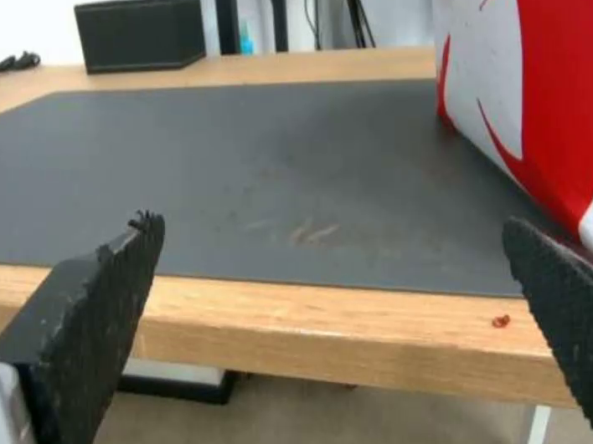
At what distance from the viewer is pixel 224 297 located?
0.706 ft

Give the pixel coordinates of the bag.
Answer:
(568, 70)

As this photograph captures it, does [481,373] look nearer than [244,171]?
Yes

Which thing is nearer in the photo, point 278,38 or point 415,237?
point 415,237

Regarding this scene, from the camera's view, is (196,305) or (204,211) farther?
(204,211)

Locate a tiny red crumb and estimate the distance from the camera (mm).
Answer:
[501,319], 182 mm

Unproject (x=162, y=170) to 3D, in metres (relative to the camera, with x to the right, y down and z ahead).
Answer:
(-0.119, -0.034, 0.364)

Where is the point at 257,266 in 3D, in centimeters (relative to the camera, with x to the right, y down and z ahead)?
(-2.2, 1.9, 23.3)

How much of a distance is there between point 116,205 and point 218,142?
11.8cm

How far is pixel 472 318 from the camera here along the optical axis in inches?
7.28

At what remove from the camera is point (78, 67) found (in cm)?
88.8

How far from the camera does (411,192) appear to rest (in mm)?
285

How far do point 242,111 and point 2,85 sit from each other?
585 millimetres

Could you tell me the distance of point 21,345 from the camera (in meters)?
0.07

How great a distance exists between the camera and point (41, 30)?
0.92 metres

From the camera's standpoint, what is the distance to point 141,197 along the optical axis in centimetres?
32.5

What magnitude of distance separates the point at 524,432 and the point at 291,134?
2.992 feet

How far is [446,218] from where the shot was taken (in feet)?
0.83

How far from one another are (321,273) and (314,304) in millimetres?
23
